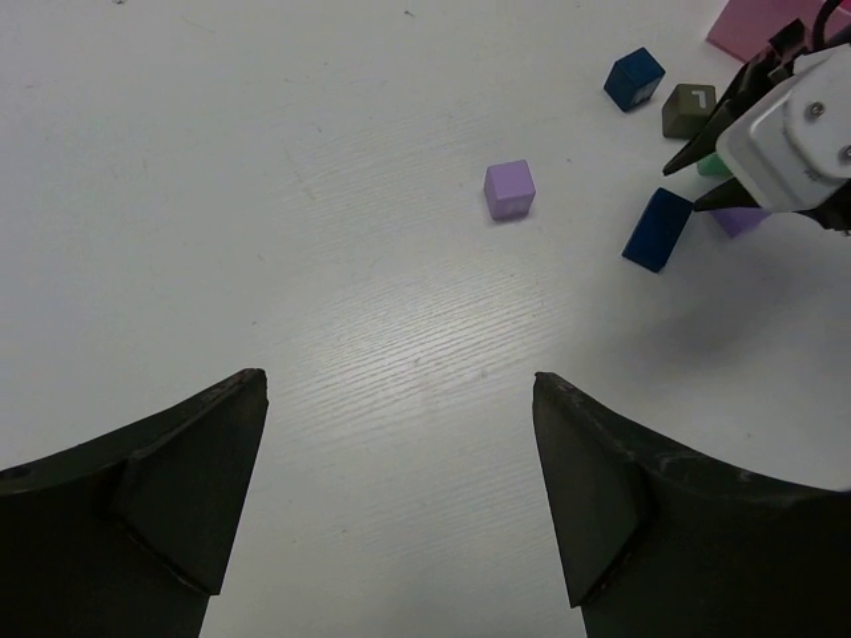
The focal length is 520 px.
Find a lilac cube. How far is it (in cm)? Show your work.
Location: (508, 189)
Edges: (504, 164), (514, 218)
Apparent size = sqrt((514 - 504)^2 + (218 - 164)^2) = 55 px
Physical size: about 4.2 cm
Depth = focal length * physical size / apparent size = 520 * 4.2 / 55 = 39.7 cm
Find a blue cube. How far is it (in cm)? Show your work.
Location: (633, 77)
Edges: (617, 60), (649, 98)
Apparent size = sqrt((649 - 617)^2 + (98 - 60)^2) = 50 px
Physical size: about 4.1 cm
Depth = focal length * physical size / apparent size = 520 * 4.1 / 50 = 42.6 cm
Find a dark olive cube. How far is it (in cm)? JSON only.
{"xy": [689, 109], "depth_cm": 39.6}
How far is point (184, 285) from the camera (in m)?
0.397
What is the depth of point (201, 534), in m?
0.106
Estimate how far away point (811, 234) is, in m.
0.397
